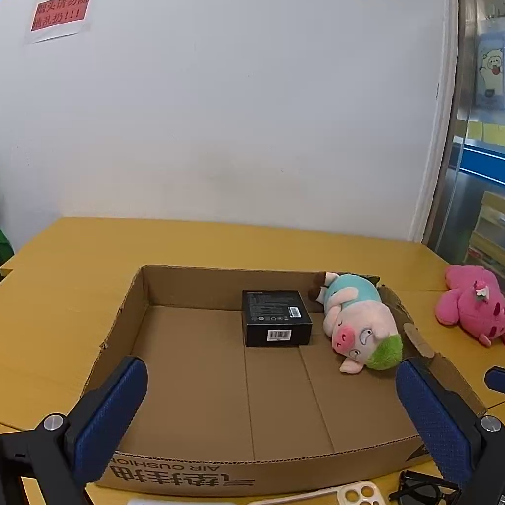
Q1. Is the pig plush seen at column 357, row 324's width bigger than 7 centimetres? Answer yes or no.
A1. yes

Q2. Is the black carton seen at column 276, row 319's width bigger than 5 centimetres? Answer yes or no.
A2. yes

Q3. Along the viewing direction, how far away is the shallow cardboard box seen at column 227, row 468? (Unit: cm)
A3. It's 20.3 centimetres away.

Q4. how far apart the pink plush seen at column 477, row 309 and the shallow cardboard box seen at column 227, row 468
(Unit: cm)
A4. Roughly 57.2 centimetres.

